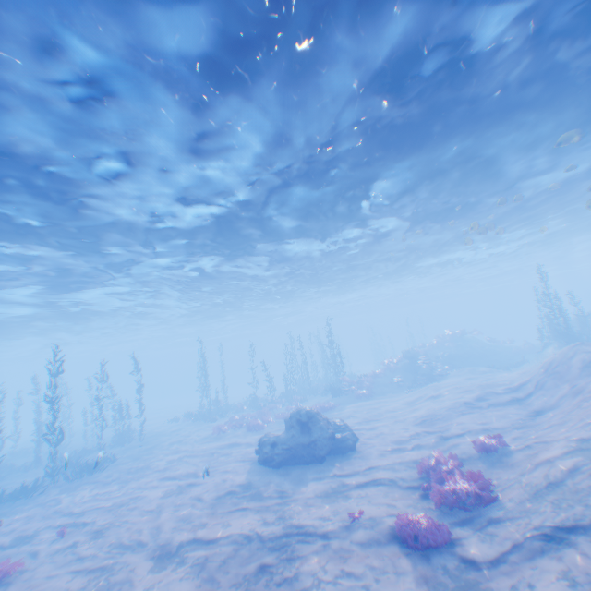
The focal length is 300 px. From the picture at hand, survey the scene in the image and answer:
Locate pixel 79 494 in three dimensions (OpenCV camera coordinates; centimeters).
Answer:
(-1089, 1005, 1492)

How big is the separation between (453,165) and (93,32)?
48.3 ft

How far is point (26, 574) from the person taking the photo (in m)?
8.83

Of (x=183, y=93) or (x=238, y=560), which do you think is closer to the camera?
(x=238, y=560)

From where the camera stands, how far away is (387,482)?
10617 mm

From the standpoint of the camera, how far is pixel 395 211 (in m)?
18.8

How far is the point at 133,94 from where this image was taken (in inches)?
322

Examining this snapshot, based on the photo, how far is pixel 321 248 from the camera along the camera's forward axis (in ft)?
76.6

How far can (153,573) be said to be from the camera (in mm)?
7867

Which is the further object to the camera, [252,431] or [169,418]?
[169,418]

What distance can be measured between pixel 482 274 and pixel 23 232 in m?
57.5

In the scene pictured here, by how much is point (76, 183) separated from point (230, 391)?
178ft

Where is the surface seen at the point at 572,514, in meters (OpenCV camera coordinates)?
(5.92, 4.68, 6.31)

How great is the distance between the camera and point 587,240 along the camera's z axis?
3750 cm

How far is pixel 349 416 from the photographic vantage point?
69.0 feet

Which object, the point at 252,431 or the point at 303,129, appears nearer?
the point at 303,129

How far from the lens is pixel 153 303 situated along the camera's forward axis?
3117 centimetres

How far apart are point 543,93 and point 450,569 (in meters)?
15.1

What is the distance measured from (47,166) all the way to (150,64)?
18.9 feet

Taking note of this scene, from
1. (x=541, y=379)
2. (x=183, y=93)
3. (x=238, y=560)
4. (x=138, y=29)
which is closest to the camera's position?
(x=138, y=29)

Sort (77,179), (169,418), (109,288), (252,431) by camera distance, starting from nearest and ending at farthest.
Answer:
(77,179), (252,431), (109,288), (169,418)

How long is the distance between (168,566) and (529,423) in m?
13.8

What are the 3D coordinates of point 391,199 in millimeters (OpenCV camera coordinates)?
(5587, -5534, 17109)
